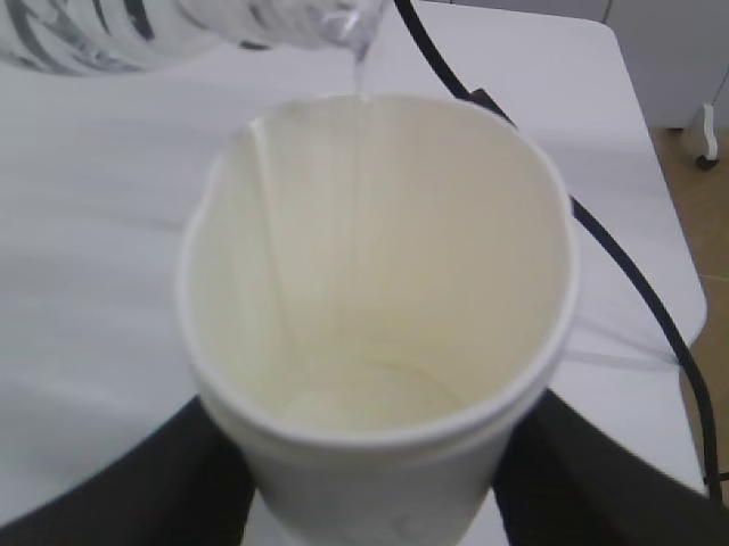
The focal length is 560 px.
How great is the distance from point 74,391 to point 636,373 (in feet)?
0.768

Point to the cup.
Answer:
[376,296]

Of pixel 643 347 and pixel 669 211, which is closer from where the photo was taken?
pixel 643 347

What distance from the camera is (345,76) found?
438 mm

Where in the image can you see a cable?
(639, 284)

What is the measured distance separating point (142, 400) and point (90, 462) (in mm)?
28

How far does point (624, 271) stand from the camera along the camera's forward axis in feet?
0.874

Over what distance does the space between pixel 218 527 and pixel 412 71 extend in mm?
413

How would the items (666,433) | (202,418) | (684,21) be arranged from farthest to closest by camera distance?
(684,21), (666,433), (202,418)

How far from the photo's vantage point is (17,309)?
0.255m

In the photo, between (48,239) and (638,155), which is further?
(638,155)

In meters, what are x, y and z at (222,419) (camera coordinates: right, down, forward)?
(-0.023, 0.027, 0.092)

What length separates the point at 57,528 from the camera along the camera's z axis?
63 mm

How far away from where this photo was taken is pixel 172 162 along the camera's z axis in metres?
0.345

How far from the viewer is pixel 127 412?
0.722 feet

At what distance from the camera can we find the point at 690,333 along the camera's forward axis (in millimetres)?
264

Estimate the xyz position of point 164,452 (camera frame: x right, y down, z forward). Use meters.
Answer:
(-0.029, 0.029, 0.082)

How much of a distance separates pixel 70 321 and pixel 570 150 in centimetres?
31.1

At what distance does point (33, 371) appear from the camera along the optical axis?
0.232 meters
